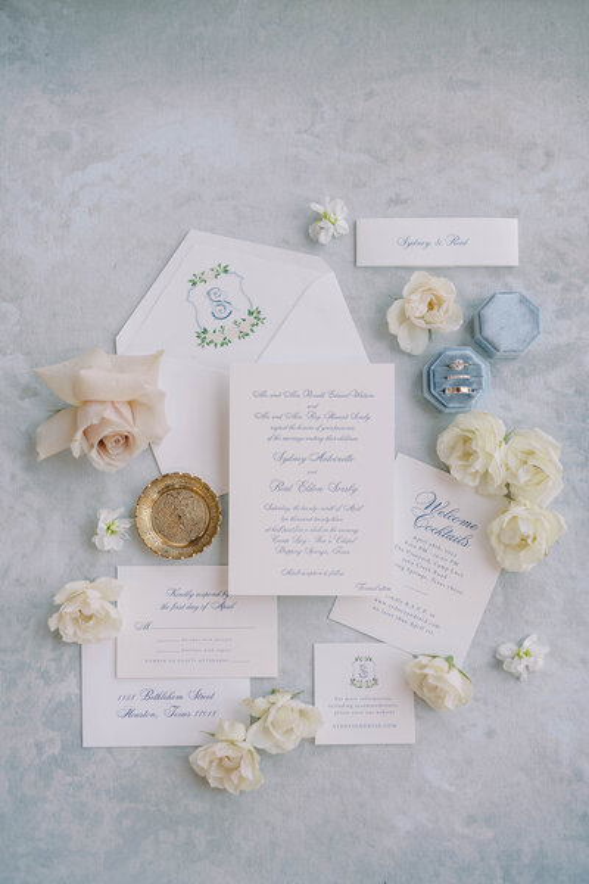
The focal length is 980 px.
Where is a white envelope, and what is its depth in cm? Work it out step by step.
Pixel: (228, 330)
Edges: (155, 454), (299, 254)
Size in the image = √((299 − 155)² + (454 − 254)²) = 246 px
Physical size ≈ 19.2 cm
Depth = focal length × physical size ÷ size in the image = 980 × 19.2 ÷ 246 = 76.5 cm
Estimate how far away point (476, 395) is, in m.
0.74
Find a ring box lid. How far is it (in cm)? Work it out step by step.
Pixel: (505, 324)
Edges: (483, 351), (529, 299)
Size in the image = √((529 − 483)² + (351 − 299)²) = 69 px
Physical size ≈ 5.3 cm
Depth = focal length × physical size ÷ size in the image = 980 × 5.3 ÷ 69 = 75.3 cm
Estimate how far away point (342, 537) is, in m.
0.74
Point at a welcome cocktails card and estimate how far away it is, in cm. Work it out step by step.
Pixel: (432, 566)
Edges: (413, 653), (451, 476)
Size in the image = √((451 − 413)² + (653 − 476)²) = 181 px
Physical size ≈ 14.0 cm
Depth = focal length × physical size ÷ size in the image = 980 × 14.0 ÷ 181 = 75.8 cm
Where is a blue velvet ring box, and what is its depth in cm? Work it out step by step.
Pixel: (455, 379)
Edges: (432, 402), (482, 357)
Size in the image = √((482 − 432)² + (402 − 357)²) = 67 px
Physical size ≈ 5.2 cm
Depth = focal length × physical size ÷ size in the image = 980 × 5.2 ÷ 67 = 76.1 cm
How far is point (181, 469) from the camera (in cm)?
76.1
